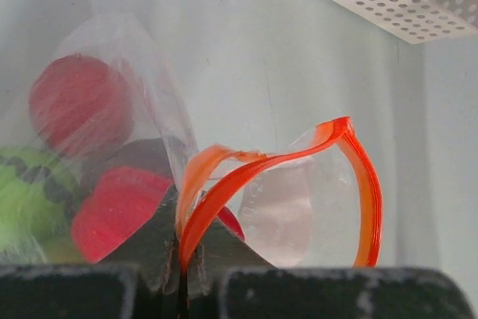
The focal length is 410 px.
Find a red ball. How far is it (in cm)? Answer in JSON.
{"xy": [79, 101], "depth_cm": 32.4}
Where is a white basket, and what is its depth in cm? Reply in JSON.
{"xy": [436, 10], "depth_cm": 42.6}
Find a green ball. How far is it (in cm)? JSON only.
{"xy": [14, 194], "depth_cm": 26.4}
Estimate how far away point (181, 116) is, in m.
0.377
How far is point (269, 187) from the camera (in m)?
0.410
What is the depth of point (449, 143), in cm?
54.2
